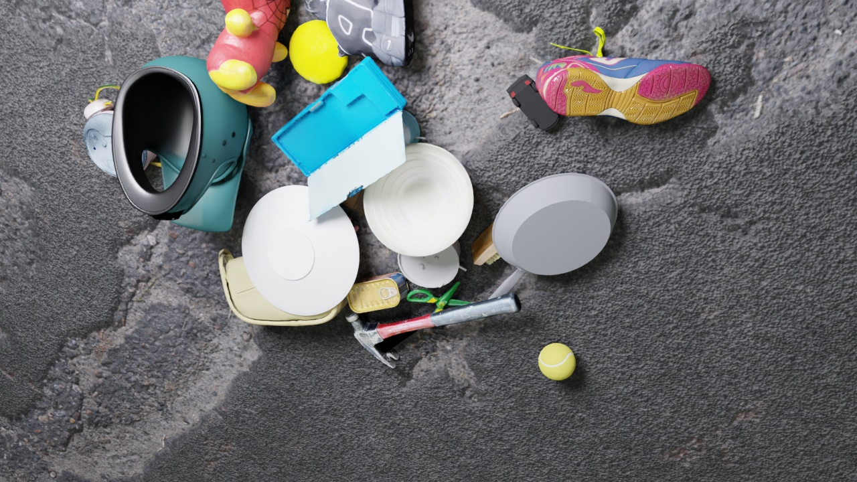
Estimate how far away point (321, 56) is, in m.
0.923
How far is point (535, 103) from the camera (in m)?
0.898
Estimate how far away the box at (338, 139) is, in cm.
95.8
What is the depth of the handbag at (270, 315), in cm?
113.8
